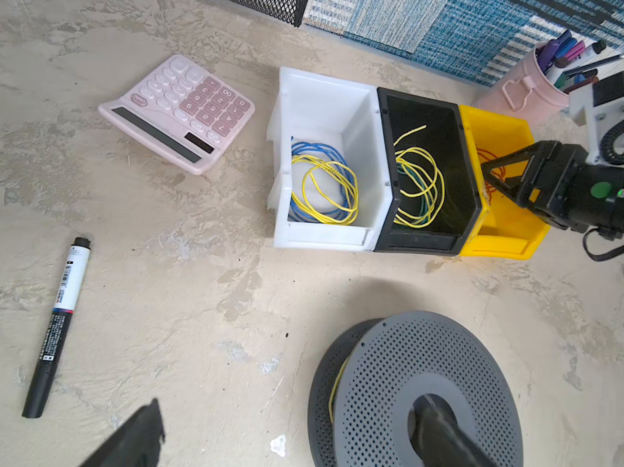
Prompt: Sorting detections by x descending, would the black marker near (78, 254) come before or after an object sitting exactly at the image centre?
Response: After.

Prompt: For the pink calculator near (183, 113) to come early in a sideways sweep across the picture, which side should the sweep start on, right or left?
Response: Left.

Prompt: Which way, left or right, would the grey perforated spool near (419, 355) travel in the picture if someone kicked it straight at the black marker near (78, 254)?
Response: Left.

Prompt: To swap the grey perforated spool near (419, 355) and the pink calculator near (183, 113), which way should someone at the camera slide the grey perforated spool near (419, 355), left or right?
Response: Left.

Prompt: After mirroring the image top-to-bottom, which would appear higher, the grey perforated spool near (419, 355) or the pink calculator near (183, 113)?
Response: The grey perforated spool.

